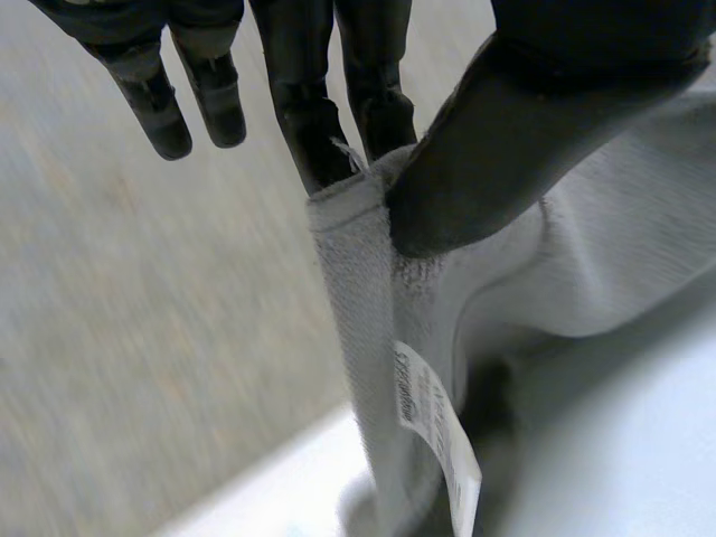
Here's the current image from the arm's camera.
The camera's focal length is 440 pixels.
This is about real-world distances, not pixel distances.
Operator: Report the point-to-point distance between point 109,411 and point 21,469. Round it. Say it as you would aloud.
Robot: Ten centimetres
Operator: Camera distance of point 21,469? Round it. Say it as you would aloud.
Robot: Forty-nine centimetres
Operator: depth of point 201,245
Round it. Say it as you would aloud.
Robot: Fifty-eight centimetres
